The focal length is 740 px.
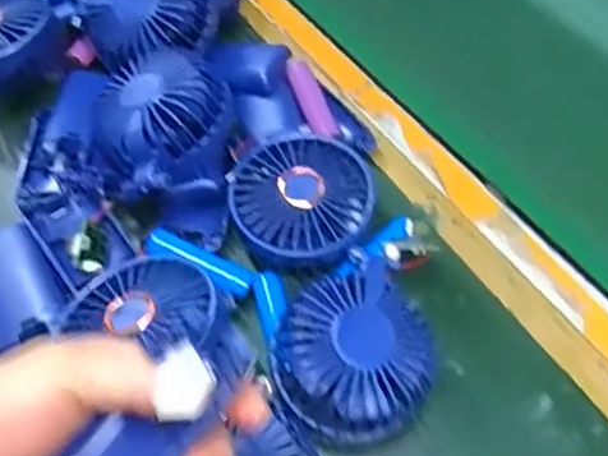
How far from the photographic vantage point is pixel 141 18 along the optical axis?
1.702 ft

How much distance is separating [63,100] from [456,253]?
0.30 meters

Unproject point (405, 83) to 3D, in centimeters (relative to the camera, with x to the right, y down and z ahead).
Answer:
(14.4, -20.4, 103.0)

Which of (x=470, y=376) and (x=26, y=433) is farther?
(x=470, y=376)

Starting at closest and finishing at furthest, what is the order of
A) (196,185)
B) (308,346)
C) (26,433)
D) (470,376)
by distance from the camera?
1. (26,433)
2. (308,346)
3. (470,376)
4. (196,185)

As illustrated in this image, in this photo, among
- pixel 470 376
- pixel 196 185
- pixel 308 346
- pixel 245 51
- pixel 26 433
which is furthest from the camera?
pixel 245 51

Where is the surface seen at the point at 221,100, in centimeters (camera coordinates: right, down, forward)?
(-5.2, -8.1, 46.9)

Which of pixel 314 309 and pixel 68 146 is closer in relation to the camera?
pixel 314 309

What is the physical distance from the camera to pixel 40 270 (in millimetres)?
466

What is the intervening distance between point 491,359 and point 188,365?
0.670 ft

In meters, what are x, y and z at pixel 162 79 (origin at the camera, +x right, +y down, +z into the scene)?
(-0.089, -0.094, 0.468)

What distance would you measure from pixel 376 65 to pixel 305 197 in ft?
2.12

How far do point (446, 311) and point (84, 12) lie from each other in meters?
0.34

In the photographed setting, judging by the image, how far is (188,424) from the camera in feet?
0.90

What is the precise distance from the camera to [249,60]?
53.7cm

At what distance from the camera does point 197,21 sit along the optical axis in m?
0.52

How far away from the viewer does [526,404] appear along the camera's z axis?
400 millimetres

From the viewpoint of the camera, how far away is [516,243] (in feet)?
1.52

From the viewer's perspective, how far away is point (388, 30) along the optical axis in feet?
3.22

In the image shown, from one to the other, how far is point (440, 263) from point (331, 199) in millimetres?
76

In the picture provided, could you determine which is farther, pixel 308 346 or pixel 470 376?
pixel 470 376

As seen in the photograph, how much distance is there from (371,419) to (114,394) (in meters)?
0.14

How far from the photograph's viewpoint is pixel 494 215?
0.47 m
